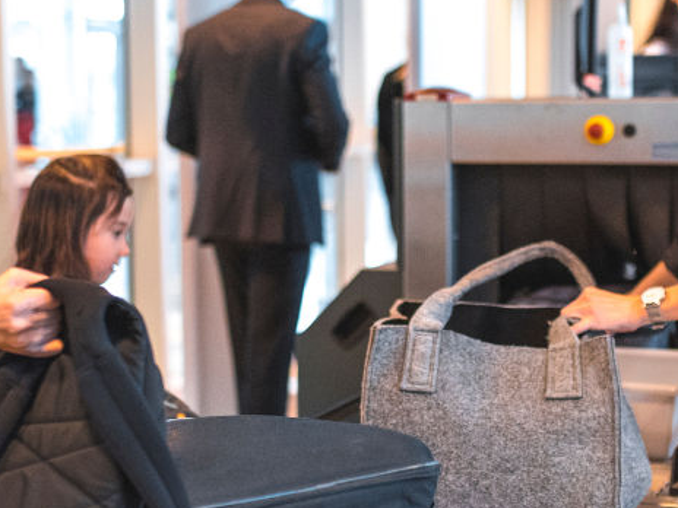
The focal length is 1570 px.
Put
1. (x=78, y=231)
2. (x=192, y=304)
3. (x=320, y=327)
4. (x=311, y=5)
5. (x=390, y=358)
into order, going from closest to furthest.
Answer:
(x=390, y=358), (x=78, y=231), (x=320, y=327), (x=192, y=304), (x=311, y=5)

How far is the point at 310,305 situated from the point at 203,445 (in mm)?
6783

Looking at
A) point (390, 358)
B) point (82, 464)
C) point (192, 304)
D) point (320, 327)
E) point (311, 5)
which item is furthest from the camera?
point (311, 5)

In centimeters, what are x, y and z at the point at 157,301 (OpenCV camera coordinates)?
(-66, 17, 564)

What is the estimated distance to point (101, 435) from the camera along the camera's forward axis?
1.11 metres

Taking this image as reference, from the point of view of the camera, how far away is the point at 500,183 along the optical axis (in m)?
2.83

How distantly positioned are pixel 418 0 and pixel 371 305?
121 cm

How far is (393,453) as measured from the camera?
53.0 inches

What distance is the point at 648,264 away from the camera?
2.77 m

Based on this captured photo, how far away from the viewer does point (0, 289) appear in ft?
3.82

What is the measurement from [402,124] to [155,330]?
3012mm

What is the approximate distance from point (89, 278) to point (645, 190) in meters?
0.98

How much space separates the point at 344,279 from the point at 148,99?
8.45 ft

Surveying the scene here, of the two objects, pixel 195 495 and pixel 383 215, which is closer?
pixel 195 495

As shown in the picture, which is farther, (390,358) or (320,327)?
(320,327)

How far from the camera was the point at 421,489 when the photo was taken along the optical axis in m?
1.34

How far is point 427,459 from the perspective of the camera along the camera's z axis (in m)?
1.35

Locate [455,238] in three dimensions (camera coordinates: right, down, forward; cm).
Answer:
(21, -3, 282)

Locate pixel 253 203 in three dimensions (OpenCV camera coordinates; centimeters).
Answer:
(-25, -15, 459)

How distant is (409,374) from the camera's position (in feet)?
5.86

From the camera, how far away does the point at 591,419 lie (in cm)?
174

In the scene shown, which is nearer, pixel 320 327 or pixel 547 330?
pixel 547 330

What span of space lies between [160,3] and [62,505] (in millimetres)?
4734
